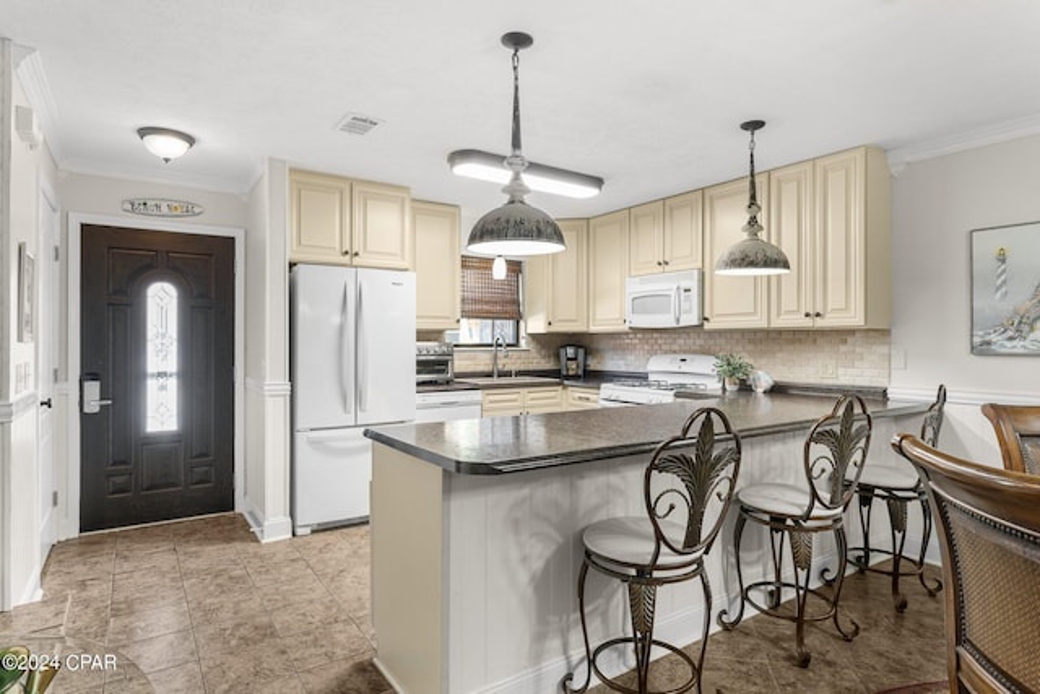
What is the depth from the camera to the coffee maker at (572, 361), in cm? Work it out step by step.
Edge pixels: (572, 344), (572, 379)
True size parallel to the image plane ≈ 34.5 cm
Size in pixels = 379 - 344 = 35 px
Focal length ≈ 590 px
Distance from the camera = focal length × true size / size in pixels = 590 × 34.5 / 35 = 581.6 cm
